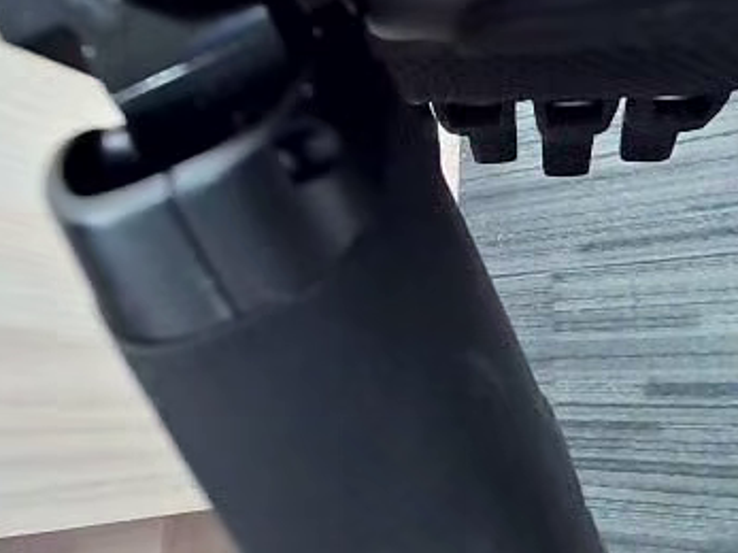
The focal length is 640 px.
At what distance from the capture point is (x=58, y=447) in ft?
1.135

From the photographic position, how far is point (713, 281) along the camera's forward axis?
21.67 inches

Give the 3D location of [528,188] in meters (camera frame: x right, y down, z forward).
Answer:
(0.174, -0.097, 0.680)

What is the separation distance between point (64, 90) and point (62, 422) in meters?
0.166

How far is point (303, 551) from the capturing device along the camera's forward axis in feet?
0.203

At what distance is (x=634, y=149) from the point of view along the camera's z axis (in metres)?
0.126

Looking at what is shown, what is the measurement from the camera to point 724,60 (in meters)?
0.059

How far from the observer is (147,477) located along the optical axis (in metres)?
0.382

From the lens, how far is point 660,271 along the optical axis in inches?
22.89

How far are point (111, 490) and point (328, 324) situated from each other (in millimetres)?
351

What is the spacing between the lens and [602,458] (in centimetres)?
59.1

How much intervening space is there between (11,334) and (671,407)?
0.504 meters

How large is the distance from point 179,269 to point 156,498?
368 mm

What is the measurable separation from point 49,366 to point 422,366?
32.5 cm

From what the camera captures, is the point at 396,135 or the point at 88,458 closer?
the point at 396,135

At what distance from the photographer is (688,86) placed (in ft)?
0.215

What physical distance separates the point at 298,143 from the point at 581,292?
24.24 inches

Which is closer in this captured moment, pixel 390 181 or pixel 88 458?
pixel 390 181

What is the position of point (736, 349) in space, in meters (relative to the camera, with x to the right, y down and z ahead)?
(0.327, 0.067, 0.531)

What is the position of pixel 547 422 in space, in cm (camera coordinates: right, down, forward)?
(2.1, 1.8, 7.5)
